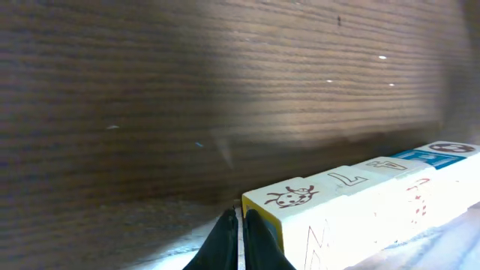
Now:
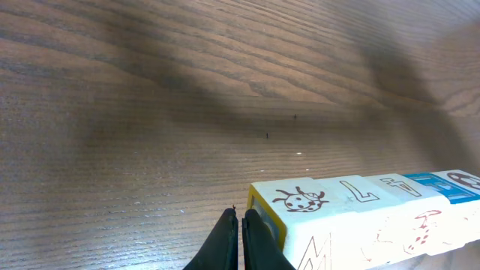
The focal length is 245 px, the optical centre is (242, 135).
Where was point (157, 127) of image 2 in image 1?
out of view
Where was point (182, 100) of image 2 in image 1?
out of view
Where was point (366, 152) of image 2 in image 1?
[464, 66]
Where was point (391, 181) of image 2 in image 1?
moved
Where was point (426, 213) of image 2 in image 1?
moved
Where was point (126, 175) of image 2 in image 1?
[84, 74]
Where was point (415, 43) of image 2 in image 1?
out of view
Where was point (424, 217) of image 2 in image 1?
moved
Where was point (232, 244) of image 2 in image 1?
on the gripper
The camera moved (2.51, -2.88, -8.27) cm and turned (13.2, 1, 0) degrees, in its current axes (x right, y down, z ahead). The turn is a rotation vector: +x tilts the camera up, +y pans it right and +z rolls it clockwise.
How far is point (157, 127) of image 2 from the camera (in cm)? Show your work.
Match in image 1: out of view, so can't triangulate
Estimated depth ~ 17.7 cm
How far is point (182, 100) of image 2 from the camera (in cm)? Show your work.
Match in image 1: out of view, so can't triangulate
Estimated depth ~ 18.9 cm
